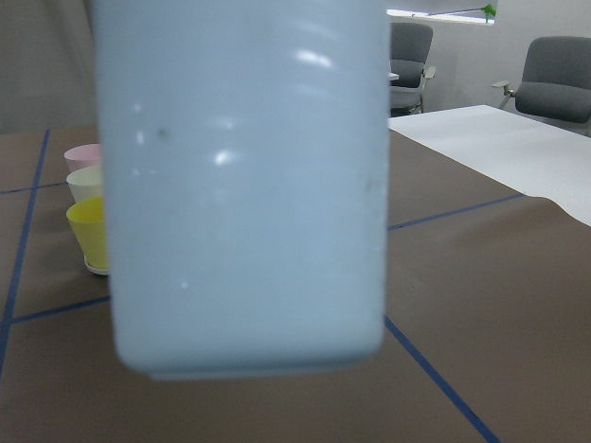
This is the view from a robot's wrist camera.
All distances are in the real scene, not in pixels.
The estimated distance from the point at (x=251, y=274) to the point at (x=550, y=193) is 1094 millimeters.
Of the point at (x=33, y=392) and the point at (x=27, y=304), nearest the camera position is the point at (x=33, y=392).
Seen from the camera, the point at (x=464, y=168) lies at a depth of 879 millimeters.
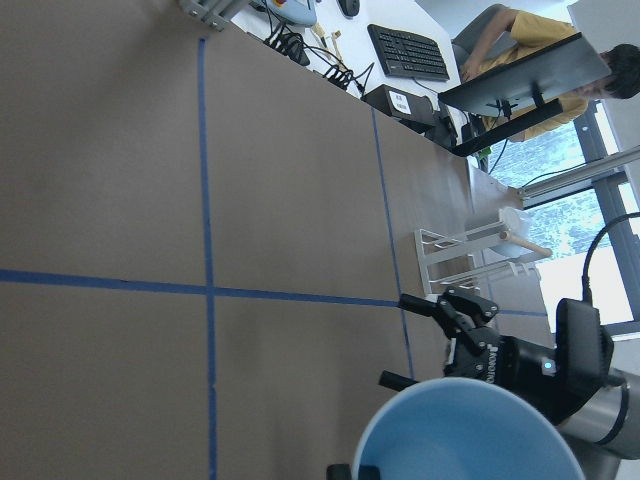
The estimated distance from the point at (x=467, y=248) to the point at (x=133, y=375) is 629 millimeters.
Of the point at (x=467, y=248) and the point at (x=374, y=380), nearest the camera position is the point at (x=374, y=380).
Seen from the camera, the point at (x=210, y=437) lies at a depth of 486 millimeters.
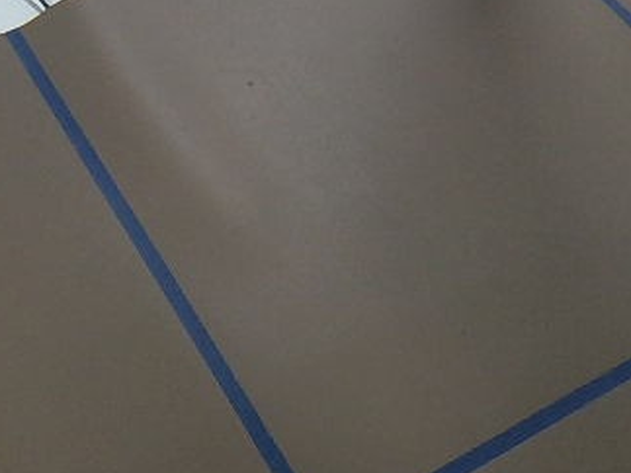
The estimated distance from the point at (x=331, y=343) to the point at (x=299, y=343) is 18 millimeters.
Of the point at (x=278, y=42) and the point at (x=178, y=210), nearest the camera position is the point at (x=178, y=210).
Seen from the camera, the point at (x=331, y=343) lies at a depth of 509 millimeters.
